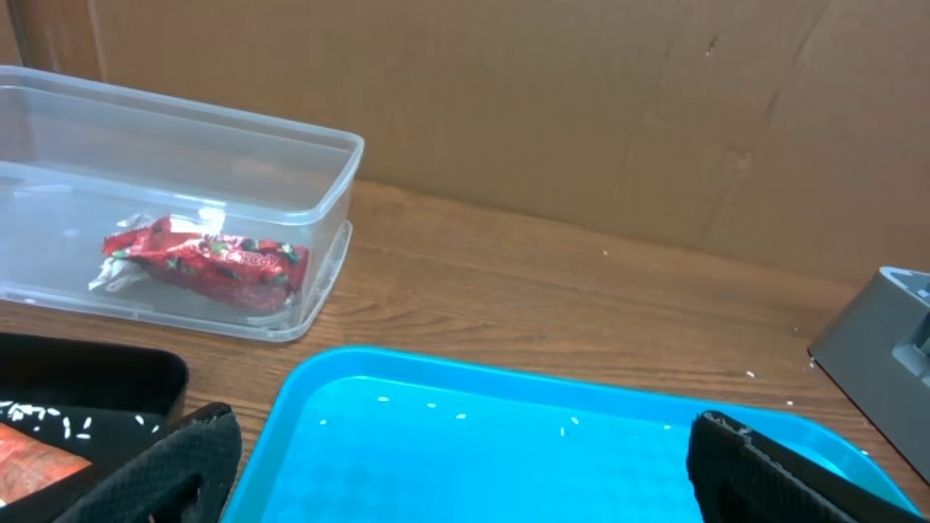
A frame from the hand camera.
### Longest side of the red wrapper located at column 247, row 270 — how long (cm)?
Approx. 12.1 cm

